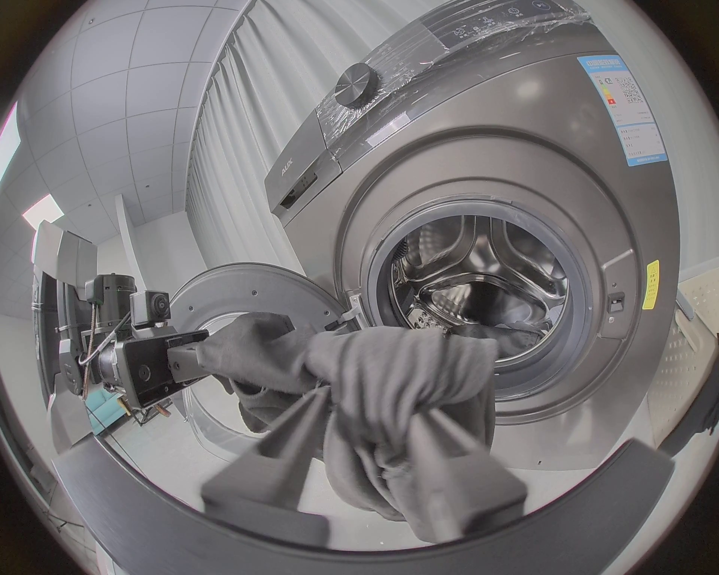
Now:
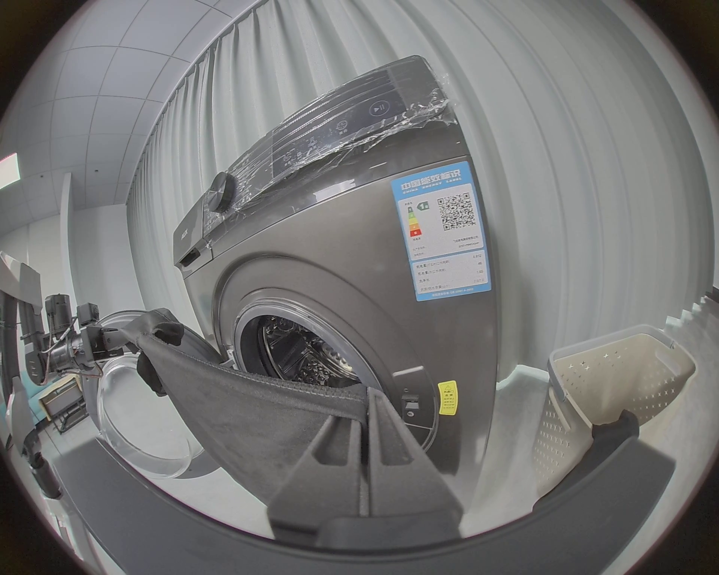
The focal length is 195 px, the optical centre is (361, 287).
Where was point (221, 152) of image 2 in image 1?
[277, 125]
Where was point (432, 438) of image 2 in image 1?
[624, 352]
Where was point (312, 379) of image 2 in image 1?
hidden
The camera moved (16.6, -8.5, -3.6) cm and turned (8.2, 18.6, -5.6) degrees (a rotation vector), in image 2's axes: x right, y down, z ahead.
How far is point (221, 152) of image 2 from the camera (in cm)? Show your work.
In image 1: (277, 125)
Lens distortion: too large to triangulate
Depth by eye: about 85.7 cm
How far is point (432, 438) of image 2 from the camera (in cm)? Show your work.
In image 1: (624, 352)
Lens distortion: too large to triangulate
Depth by eye: about 22.9 cm
